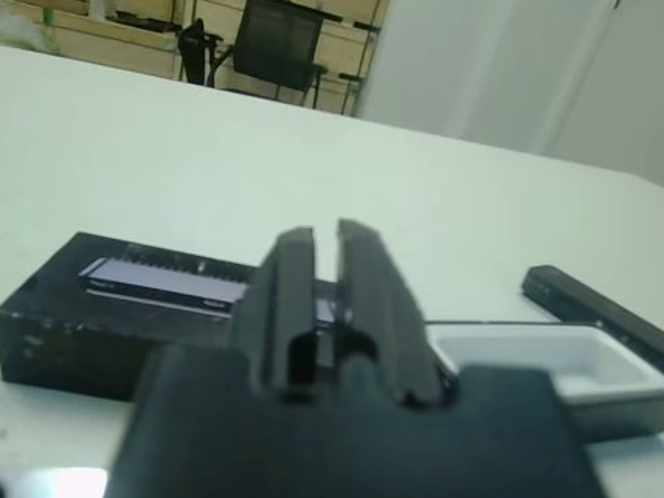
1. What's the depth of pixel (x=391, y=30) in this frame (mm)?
2428 mm
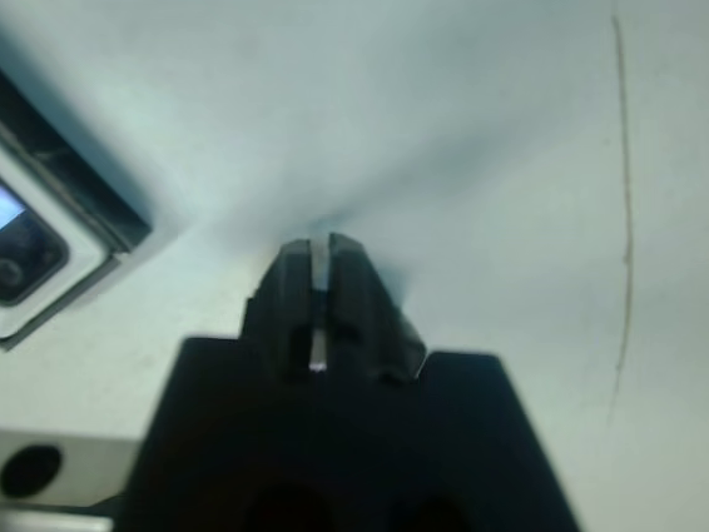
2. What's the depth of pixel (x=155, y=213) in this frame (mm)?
111 mm
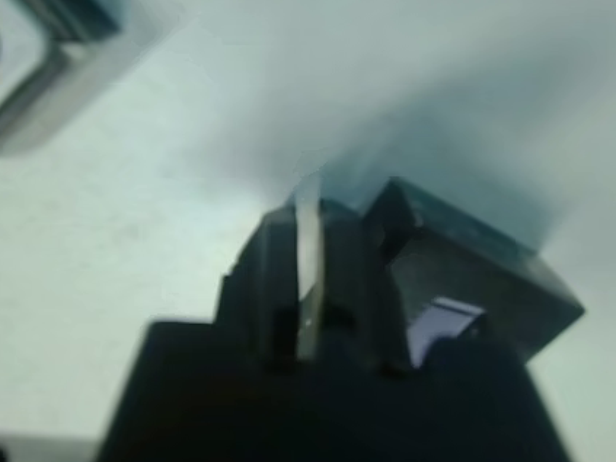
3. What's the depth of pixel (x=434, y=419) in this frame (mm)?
47 mm
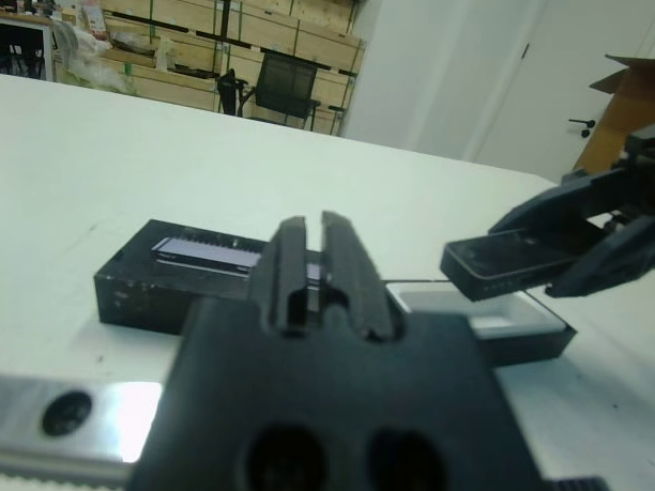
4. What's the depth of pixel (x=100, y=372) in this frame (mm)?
110 mm
